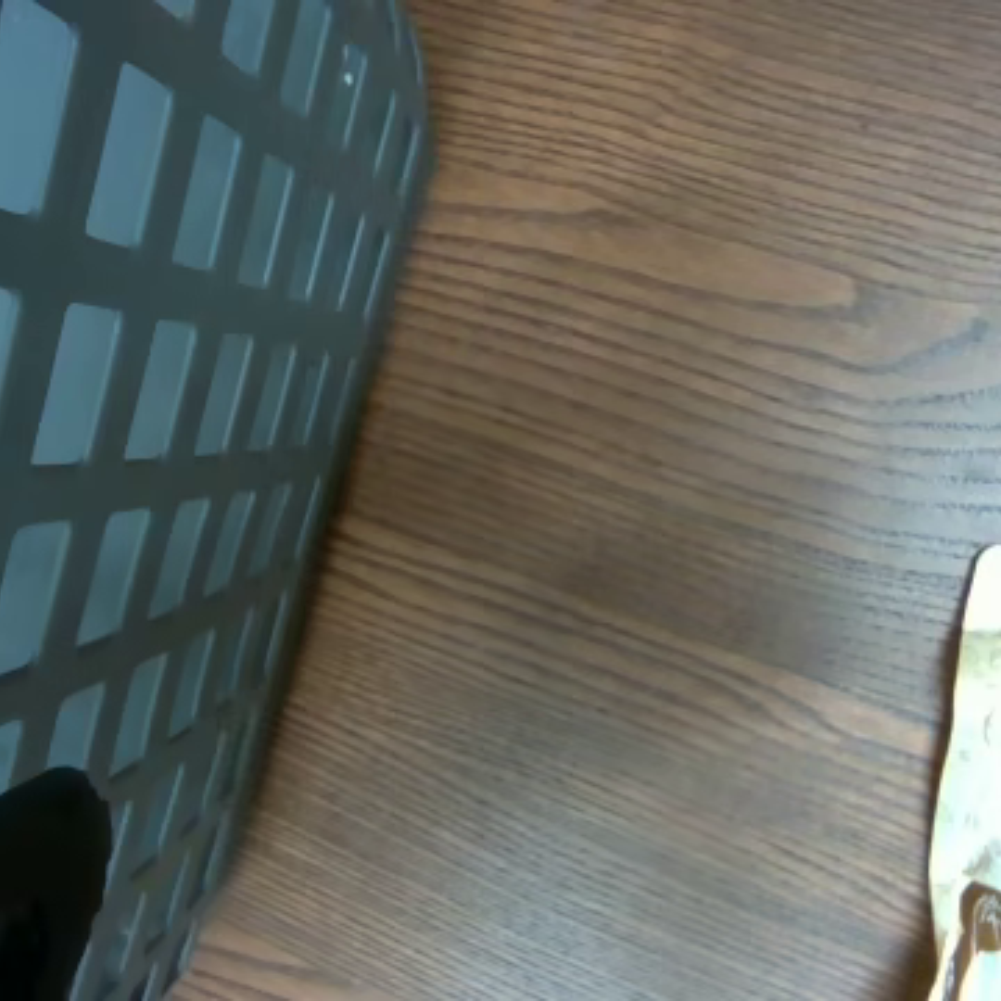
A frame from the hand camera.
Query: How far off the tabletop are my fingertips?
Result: 198 mm
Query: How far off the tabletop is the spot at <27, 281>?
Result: 183 mm
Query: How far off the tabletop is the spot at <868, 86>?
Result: 0 mm
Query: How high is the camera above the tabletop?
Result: 289 mm
